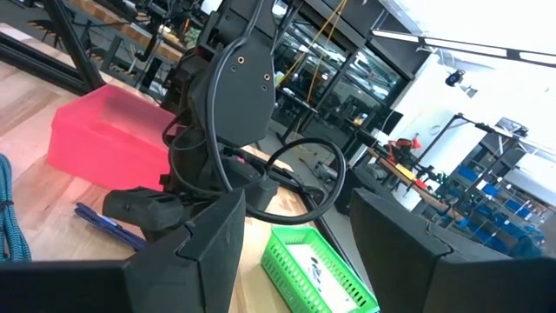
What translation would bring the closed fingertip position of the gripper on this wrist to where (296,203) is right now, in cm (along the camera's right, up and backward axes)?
(3.9, -10.0, -57.1)

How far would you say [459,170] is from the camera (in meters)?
3.725

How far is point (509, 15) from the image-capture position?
289.6cm

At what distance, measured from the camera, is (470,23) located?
3384 mm

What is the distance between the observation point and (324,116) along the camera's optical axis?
4.498 m

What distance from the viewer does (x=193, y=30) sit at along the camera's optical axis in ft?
5.963

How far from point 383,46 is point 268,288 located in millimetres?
4901

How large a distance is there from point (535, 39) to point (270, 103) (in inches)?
155.60

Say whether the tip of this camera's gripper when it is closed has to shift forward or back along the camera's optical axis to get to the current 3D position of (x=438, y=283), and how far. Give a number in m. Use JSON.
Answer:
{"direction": "back", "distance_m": 0.050}

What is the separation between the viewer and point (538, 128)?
3.766m

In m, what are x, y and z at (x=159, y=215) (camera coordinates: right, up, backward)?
(-0.086, -0.045, -0.207)

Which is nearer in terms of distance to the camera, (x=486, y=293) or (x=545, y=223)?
(x=486, y=293)

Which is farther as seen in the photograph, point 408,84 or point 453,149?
point 408,84

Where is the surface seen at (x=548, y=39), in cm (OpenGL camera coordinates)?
(270.2, 112.9, -277.9)

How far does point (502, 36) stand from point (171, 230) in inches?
165.86

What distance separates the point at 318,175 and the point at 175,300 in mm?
3926

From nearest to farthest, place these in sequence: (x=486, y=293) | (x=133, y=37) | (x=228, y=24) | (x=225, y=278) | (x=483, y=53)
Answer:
(x=486, y=293) < (x=225, y=278) < (x=228, y=24) < (x=133, y=37) < (x=483, y=53)

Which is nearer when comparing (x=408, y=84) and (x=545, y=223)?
(x=545, y=223)

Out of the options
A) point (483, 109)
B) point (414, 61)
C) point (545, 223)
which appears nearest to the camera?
point (545, 223)

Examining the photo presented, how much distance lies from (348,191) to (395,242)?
136.37 inches

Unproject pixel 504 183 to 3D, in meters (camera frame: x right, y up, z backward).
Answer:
(3.063, -0.405, -3.748)

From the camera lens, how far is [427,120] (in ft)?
14.859

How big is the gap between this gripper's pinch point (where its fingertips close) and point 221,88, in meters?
0.123

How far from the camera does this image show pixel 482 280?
0.048m

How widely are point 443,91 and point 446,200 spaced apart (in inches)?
83.87

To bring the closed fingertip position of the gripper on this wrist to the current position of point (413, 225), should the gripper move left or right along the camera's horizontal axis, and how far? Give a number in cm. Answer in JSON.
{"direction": "right", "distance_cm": 2.6}

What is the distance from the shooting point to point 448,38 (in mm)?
3313
